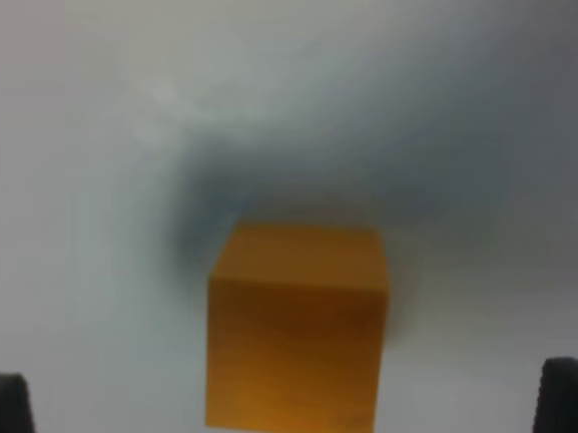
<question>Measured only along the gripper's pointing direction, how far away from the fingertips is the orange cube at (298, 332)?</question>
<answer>Estimated 2.0 centimeters.</answer>
